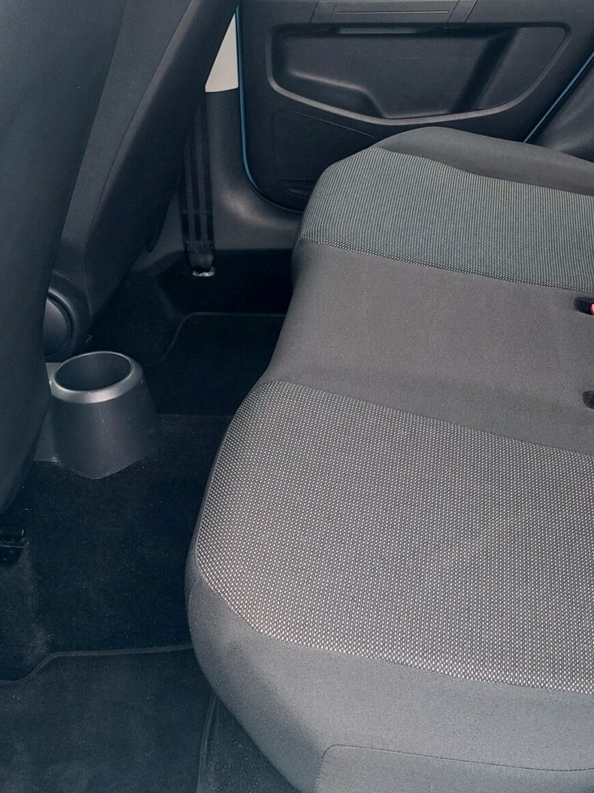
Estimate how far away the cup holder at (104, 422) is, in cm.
141.6
